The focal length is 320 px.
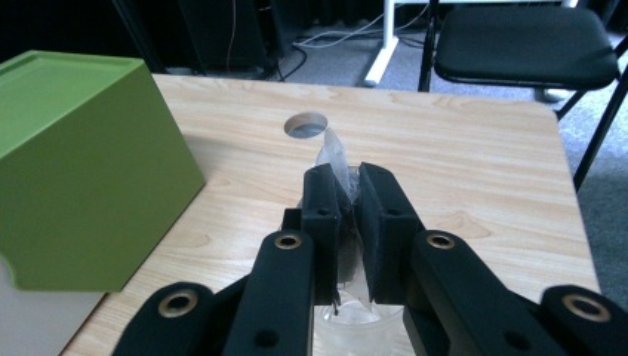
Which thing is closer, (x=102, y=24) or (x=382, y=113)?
(x=382, y=113)

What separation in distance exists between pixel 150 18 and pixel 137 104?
1.46m

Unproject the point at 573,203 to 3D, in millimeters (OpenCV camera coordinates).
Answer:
(203, 20, 249)

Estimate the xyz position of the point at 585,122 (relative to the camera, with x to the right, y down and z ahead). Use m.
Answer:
(0.996, -0.202, 1.168)

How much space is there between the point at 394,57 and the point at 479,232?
159.6 cm

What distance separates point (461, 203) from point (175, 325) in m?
0.25

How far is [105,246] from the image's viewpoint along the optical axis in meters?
0.23

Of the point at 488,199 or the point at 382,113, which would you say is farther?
the point at 382,113

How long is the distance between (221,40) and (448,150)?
1.43 m

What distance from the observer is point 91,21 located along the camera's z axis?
1211 millimetres

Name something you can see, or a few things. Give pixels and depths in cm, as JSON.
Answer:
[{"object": "tabletop", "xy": [307, 122], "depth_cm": 38.4}]

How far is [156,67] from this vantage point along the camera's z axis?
1.45m

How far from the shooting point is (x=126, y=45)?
1.35 meters

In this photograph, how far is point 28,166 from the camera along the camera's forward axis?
6.85 inches

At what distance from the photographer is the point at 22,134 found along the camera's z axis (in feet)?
0.58

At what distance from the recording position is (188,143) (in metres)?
0.37

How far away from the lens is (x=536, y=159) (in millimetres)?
285

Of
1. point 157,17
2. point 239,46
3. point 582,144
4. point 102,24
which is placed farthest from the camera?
point 239,46
